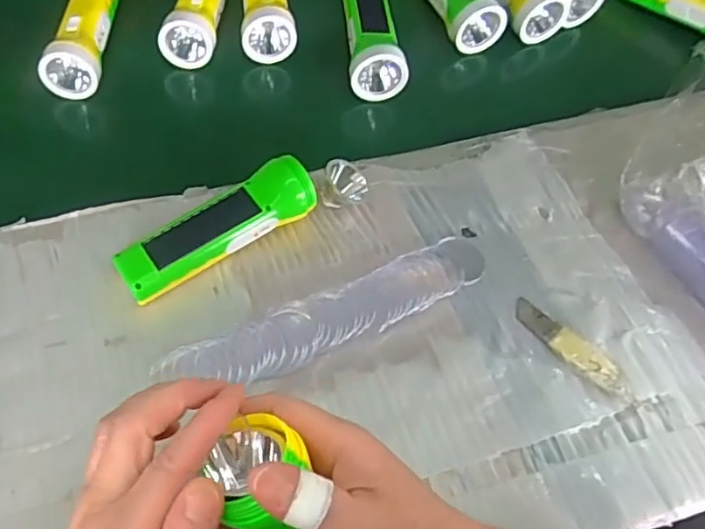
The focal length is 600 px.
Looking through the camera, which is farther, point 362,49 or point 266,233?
point 362,49

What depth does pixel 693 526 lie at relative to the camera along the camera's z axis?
0.634m

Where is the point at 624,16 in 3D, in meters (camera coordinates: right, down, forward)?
(0.272, -0.256, 0.679)

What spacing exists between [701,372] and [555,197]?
0.171m

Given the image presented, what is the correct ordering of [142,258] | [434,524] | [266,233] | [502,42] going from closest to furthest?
1. [434,524]
2. [142,258]
3. [266,233]
4. [502,42]

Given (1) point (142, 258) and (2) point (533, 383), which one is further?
(2) point (533, 383)

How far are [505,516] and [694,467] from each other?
0.469ft

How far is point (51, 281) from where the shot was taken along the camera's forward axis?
0.426 m

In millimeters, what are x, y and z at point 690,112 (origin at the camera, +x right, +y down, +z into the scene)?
(286, -132, 581)

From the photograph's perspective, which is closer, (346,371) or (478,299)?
(346,371)

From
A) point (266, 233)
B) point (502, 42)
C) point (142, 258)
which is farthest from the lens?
point (502, 42)

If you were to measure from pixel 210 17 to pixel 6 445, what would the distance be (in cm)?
39.8

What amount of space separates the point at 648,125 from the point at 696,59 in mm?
87

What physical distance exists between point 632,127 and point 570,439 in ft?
0.933

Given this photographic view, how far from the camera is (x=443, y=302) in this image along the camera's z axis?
0.488 m

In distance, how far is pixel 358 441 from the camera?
11.48 inches

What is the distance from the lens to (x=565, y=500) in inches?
16.96

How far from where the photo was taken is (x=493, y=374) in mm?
468

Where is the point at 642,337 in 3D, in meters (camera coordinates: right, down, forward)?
(0.215, 0.056, 0.500)

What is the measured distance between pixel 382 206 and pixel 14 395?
0.319 metres

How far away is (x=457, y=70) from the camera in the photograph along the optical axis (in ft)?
2.058

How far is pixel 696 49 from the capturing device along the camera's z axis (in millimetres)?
606

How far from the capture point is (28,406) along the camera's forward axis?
1.255ft
